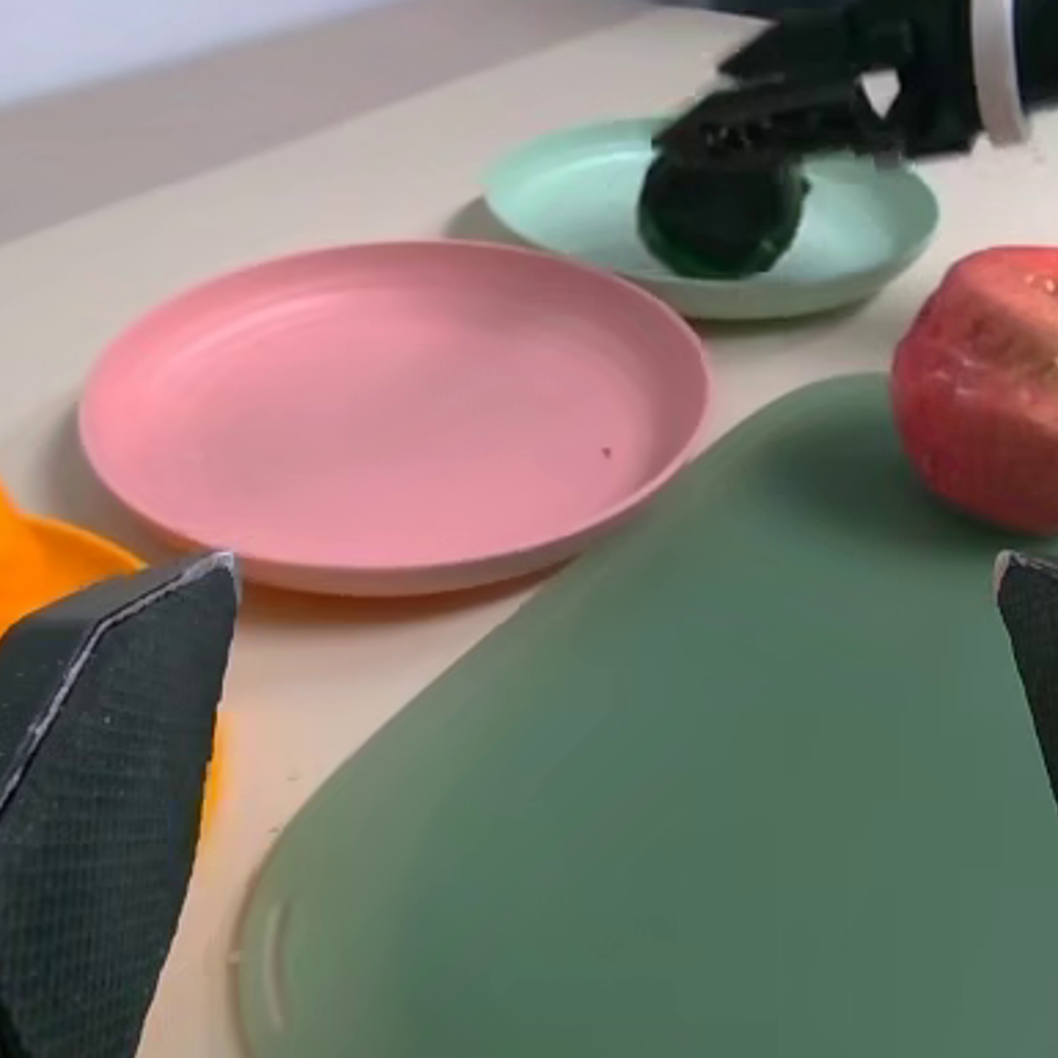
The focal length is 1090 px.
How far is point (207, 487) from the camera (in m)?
0.32
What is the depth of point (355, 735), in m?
0.25
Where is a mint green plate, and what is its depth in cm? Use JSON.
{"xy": [564, 190], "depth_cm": 50.1}
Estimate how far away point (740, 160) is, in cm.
38.0
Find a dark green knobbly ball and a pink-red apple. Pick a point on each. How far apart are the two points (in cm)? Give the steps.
Dark green knobbly ball: pixel (718, 223), depth: about 40.5 cm
Pink-red apple: pixel (1042, 369), depth: about 26.4 cm
Gap in the image plane: about 8.9 cm
Depth gap = 40.5 - 26.4 = 14.1 cm
Total distance = sqrt(gap in the image plane^2 + depth gap^2) = sqrt(8.9^2 + 14.1^2) = 16.7 cm
